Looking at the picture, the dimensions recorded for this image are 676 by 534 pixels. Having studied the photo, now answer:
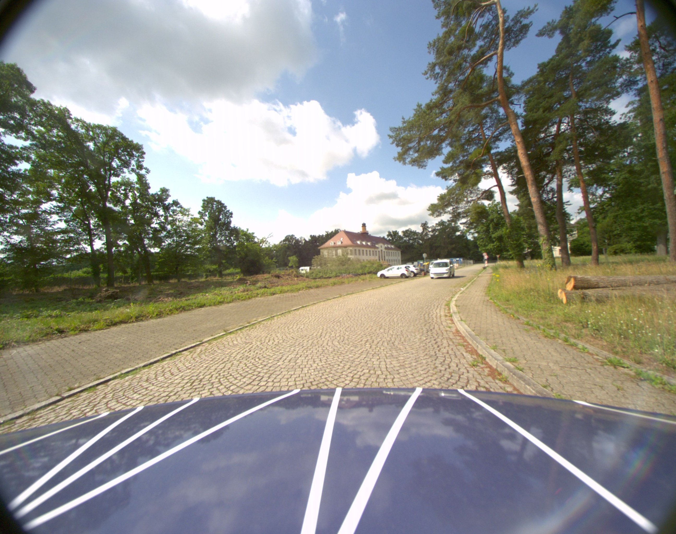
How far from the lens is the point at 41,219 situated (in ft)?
93.6

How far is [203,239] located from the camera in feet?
171

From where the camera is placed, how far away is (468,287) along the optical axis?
15407 millimetres

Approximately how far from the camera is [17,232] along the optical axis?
24870 millimetres

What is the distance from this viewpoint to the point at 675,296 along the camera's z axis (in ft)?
16.8

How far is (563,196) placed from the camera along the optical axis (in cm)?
2487

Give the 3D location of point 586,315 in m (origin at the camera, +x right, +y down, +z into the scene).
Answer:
(5.39, 0.99, 5.17)

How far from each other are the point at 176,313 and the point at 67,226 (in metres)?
39.3

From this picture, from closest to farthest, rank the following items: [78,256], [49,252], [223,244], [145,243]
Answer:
[49,252], [78,256], [145,243], [223,244]

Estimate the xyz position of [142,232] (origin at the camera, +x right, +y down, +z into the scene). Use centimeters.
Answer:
(-3538, -669, 4266)

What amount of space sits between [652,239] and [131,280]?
296 feet

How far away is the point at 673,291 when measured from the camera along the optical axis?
5373mm

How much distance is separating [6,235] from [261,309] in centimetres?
3772

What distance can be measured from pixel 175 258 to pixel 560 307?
5466cm

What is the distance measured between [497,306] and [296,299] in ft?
32.2

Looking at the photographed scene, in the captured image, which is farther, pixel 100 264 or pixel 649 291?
pixel 100 264

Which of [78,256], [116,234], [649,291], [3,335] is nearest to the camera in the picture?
[649,291]

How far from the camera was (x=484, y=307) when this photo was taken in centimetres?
815

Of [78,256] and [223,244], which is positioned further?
[223,244]

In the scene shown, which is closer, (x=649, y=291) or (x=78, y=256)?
(x=649, y=291)

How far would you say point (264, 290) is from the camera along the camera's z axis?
1752cm

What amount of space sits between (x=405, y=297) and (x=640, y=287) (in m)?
7.54

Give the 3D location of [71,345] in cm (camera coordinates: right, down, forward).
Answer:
(-725, 205, 643)
